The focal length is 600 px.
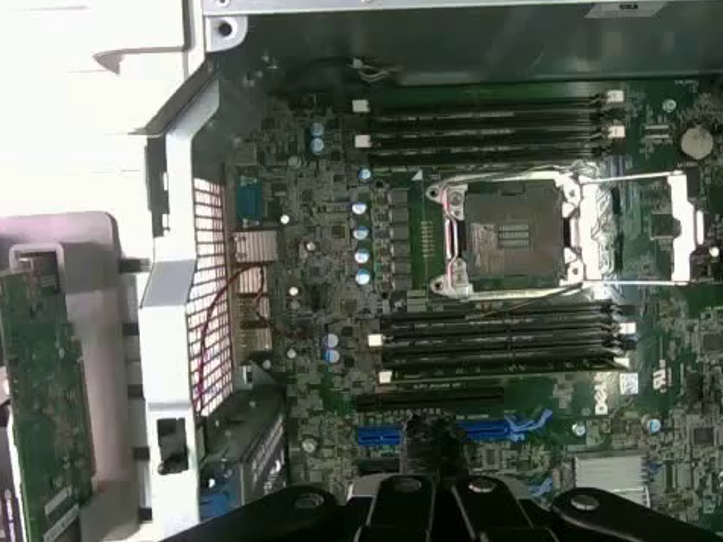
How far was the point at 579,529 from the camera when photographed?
0.094 meters

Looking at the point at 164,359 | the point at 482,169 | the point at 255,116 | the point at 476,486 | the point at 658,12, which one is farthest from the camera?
the point at 482,169

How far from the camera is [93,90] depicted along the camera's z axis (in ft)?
1.251

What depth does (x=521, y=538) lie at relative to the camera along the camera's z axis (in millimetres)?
87

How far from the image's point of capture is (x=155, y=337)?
21.4 cm

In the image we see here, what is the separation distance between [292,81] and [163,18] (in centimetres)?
11.6

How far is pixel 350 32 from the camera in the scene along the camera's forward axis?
0.239m

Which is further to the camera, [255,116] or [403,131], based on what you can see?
[403,131]

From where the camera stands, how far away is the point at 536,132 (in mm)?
347

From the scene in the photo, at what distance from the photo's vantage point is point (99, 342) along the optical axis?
38.5 centimetres

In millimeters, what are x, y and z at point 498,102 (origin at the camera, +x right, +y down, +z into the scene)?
(82, -100, 348)

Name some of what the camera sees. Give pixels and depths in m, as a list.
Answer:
- motherboard [529, 327]: 0.355 m
- open CPU socket [506, 237]: 0.352 m
- gpu [43, 397]: 0.327 m

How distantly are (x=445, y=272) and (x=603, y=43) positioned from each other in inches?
5.96

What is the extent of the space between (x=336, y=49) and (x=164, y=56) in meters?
0.086

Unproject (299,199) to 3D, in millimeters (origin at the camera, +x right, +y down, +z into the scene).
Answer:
(-36, -43, 359)

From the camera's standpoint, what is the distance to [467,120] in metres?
0.350

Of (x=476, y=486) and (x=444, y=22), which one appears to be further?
(x=444, y=22)

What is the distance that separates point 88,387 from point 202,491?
0.200 m
